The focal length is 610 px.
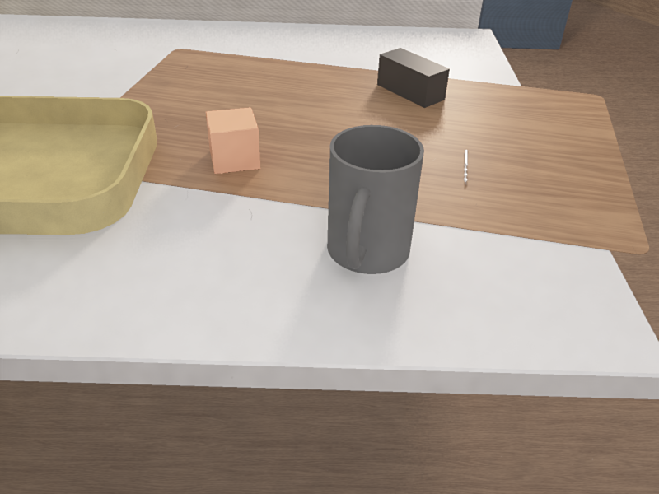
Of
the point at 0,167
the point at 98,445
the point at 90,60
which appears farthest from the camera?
the point at 98,445

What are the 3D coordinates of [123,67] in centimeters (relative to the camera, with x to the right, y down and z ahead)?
(-28.1, -24.5, 83.4)

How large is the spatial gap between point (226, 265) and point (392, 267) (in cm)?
14.2

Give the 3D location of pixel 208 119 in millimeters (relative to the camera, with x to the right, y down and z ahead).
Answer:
(-123, -129, 620)

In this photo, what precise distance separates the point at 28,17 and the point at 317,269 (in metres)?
0.764

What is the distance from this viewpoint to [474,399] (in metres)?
1.202

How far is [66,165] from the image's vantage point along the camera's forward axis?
0.629m

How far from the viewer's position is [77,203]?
528 mm

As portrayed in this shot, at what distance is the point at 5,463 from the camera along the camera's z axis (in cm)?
107.0

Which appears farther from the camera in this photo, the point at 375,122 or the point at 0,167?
the point at 375,122

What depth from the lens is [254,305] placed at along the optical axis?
483 mm

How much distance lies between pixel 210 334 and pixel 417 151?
217 mm

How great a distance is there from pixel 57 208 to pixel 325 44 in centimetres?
53.2

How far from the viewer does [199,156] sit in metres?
0.657

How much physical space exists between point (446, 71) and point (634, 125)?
5.473 ft

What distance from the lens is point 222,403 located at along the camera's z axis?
118.0cm

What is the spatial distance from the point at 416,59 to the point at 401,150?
30.9cm

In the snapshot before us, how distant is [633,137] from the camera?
2.057 meters

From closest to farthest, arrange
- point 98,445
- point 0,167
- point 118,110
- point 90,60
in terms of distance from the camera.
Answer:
point 0,167, point 118,110, point 90,60, point 98,445

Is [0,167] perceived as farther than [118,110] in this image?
No

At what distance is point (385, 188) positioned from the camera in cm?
46.2

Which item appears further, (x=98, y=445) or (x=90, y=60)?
(x=98, y=445)

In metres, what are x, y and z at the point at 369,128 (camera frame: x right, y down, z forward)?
(0.033, -0.099, 0.508)
